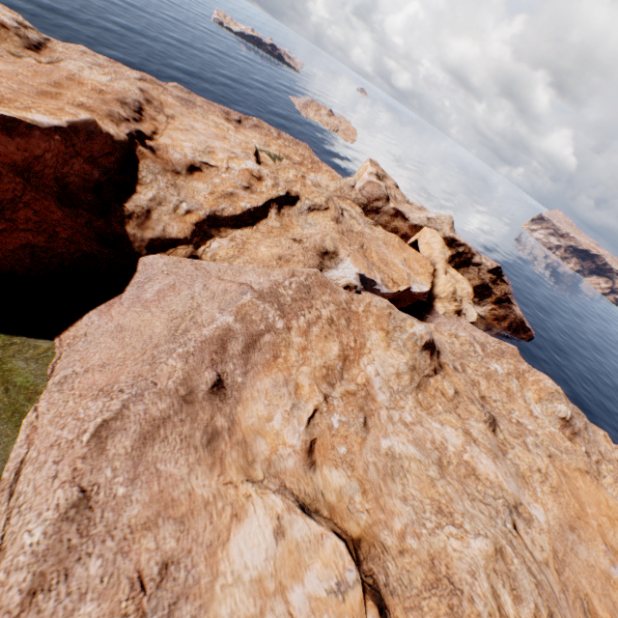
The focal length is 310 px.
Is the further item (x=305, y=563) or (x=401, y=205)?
(x=401, y=205)

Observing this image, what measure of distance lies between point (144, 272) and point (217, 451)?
1405cm

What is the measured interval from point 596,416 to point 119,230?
8587 cm

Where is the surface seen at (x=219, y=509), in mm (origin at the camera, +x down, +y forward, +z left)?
(8075, 12453, 3600)

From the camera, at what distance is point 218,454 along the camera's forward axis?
14.2 metres

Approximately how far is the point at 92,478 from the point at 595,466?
2068 inches

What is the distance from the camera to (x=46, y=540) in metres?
9.56

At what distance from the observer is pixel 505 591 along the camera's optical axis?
14.8 metres

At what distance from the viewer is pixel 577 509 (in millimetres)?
22578

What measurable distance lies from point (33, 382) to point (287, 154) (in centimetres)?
5300

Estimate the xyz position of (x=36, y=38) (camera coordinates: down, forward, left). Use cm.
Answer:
(-2668, 3044, 2687)

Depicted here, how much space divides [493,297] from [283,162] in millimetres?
50998

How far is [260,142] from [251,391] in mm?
47988

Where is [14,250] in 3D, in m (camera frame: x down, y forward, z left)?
(-3.21, 16.95, 16.13)

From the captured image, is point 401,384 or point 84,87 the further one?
point 84,87

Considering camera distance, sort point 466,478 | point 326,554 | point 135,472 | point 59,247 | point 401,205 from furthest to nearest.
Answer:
point 401,205
point 466,478
point 59,247
point 326,554
point 135,472

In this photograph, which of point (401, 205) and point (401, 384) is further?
point (401, 205)

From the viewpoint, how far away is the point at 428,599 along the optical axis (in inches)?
547

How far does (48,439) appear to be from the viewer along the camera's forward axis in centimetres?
1178

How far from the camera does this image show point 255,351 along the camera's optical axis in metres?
18.7

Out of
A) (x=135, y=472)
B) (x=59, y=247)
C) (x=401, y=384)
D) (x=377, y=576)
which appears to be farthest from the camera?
(x=401, y=384)

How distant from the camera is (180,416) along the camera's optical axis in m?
14.2

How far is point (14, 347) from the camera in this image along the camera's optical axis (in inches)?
569
